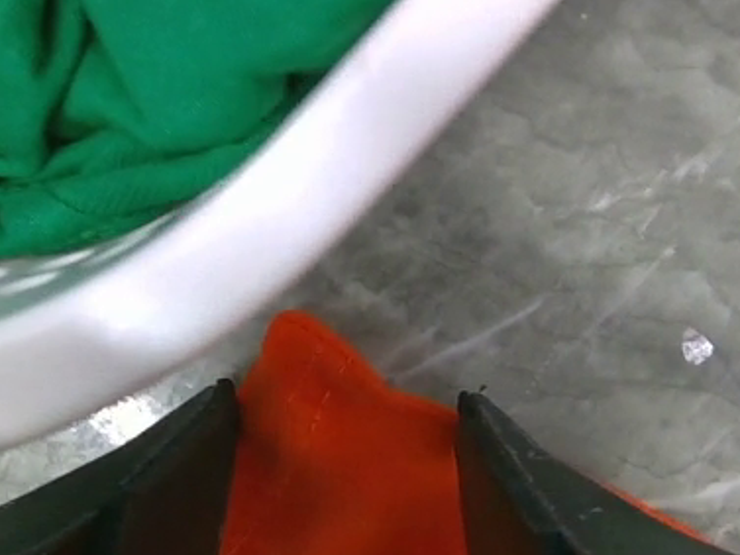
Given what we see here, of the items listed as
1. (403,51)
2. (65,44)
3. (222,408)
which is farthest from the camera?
(222,408)

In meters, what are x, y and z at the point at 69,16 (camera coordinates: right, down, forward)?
(-0.041, -0.035, 0.106)

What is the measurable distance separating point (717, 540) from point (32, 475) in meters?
0.142

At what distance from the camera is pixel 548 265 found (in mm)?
154

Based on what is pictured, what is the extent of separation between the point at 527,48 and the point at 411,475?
8.7 cm

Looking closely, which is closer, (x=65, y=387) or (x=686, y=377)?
(x=65, y=387)

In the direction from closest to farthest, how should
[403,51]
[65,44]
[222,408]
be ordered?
[403,51] → [65,44] → [222,408]

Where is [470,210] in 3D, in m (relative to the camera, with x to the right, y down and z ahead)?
(0.020, -0.013, 0.153)

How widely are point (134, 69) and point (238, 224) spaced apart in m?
0.041

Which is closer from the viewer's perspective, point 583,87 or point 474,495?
point 474,495

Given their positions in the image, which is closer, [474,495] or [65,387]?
[65,387]

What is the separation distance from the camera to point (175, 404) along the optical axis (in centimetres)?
15.3

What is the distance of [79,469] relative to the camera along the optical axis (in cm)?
10.0

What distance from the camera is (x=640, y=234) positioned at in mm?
154

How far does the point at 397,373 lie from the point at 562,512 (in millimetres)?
71

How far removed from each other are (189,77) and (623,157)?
95 millimetres

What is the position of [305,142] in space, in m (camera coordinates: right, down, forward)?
(-0.005, -0.011, 0.064)

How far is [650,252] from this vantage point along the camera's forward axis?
0.154 meters

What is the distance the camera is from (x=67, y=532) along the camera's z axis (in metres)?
0.077

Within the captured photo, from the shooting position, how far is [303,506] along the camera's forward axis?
5.97 inches

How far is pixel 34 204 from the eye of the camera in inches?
4.04

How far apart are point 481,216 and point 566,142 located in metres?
0.022

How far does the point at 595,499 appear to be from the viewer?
9.0 cm
